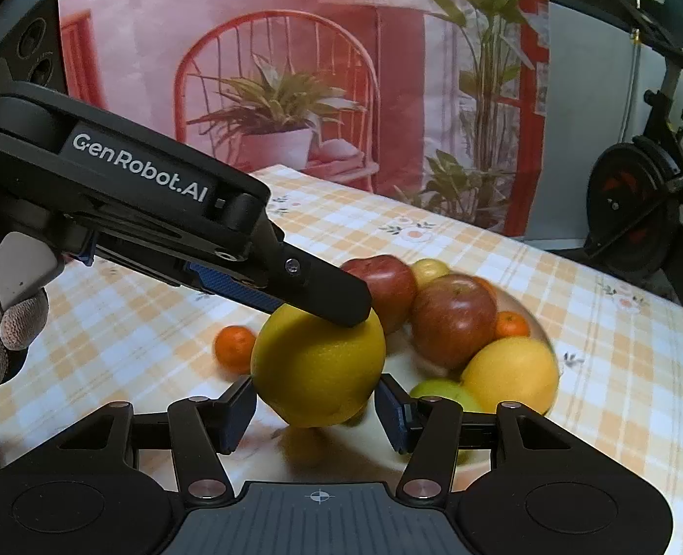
**depth of the point at <169, 378> relative to the point at <148, 135>, how much more**
19.0 centimeters

**Checking: how far is the point at <285, 144> from my camera right now?**
69.6 centimeters

**What's the distance to the point at <489, 340> from the camera position?**
22.5 centimeters

